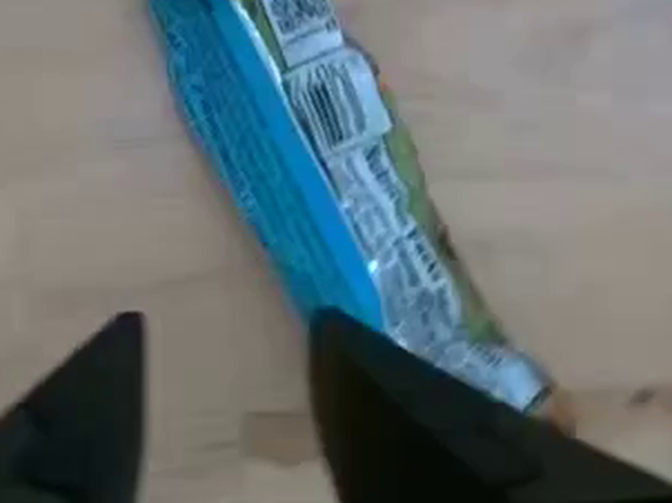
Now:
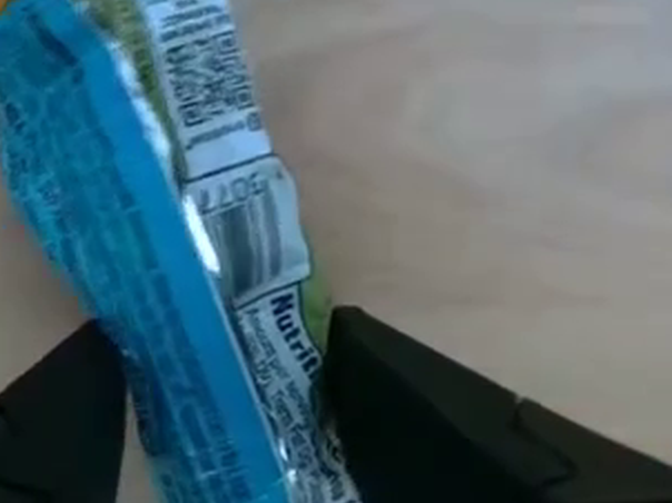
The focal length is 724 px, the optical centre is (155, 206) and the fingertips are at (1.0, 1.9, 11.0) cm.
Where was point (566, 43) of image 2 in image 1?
out of view
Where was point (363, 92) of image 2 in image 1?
[390, 30]
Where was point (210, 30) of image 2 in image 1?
out of view
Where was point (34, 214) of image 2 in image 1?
[189, 102]
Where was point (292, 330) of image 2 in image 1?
[382, 171]
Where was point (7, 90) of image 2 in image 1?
[167, 22]
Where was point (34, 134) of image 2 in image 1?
[186, 49]
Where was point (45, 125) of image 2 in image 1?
[192, 42]
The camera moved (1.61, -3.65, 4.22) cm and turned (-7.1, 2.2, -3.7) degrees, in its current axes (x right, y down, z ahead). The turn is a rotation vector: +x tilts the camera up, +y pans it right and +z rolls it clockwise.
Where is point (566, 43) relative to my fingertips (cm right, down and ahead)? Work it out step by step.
Match in image 1: out of view, so can't triangulate
Depth by eye: about 10.8 cm
Right of the camera = (x - centre x) * depth / focal length = (566 - 155) * 10.8 / 724 = 6.1 cm
Down from the camera = (y - centre y) * depth / focal length = (43 - 206) * 10.8 / 724 = -2.4 cm
Offset = (right, down, depth) - fingertips = (6.1, -2.4, 10.8) - (1.0, 1.9, 11.0) = (5.1, -4.3, -0.2) cm
Is that point where the fingertips would close? no
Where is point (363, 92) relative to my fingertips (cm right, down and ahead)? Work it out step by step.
Match in image 1: (390, 30)
Lens distortion: small
Without the rotation = (390, 30) rotated by (7.1, -2.2, 3.7) degrees = (382, -50)
Disparity in y = -50 - 92 = -142 px
Pixels from centre = -50 - 206 = -256 px
Depth = (focal length * move down - pixels from centre * move ahead) / disparity = (724 * (-3.65) - (-256) * 4.22) / (-142) = (-2642.6 - (-1080.32)) / (-142) = -1562.28 / (-142) = 11.0 cm
Right of the camera = (x - centre x) * depth / focal length = (363 - 155) * 11.0 / 724 = 3.2 cm
Down from the camera = (y - centre y) * depth / focal length = (92 - 206) * 11.0 / 724 = -1.7 cm
Offset = (right, down, depth) - fingertips = (3.2, -1.7, 11.0) - (1.0, 1.9, 11.0) = (2.2, -3.6, 0.0) cm
Is that point where the fingertips would close? no
